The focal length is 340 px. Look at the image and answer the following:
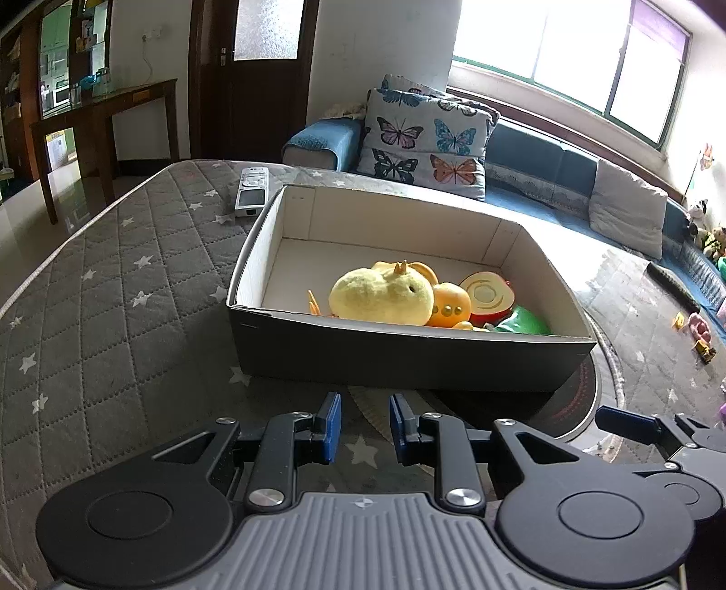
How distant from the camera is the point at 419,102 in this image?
4.422 feet

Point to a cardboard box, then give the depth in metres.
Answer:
[409,359], 0.224 metres

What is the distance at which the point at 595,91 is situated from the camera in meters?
1.77

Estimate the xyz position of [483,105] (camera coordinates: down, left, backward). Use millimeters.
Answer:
(-1103, -606, -1410)

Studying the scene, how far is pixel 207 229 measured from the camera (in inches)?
15.17

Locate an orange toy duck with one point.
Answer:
(449,307)

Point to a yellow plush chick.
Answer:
[381,297]

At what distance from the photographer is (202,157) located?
2.03 m

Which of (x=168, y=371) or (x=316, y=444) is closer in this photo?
(x=316, y=444)

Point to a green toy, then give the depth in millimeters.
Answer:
(522, 322), 291 millimeters

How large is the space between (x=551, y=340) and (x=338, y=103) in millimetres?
1957

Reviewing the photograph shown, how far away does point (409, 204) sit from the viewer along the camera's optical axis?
34.7 centimetres

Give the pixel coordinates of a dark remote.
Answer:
[672, 286]

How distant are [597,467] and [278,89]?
7.865ft

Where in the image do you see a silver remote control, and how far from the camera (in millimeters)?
[252,193], 439 millimeters

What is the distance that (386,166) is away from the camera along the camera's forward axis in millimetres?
1442

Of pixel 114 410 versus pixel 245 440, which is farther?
pixel 114 410

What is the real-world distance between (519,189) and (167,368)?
75.99 inches

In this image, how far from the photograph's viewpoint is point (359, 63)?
1.50m

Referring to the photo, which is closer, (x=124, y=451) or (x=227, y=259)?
(x=124, y=451)

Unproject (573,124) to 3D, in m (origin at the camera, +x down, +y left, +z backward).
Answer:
(-1.484, -1.579, -1.890)

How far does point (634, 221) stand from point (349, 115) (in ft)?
5.75

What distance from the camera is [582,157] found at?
4.930 feet
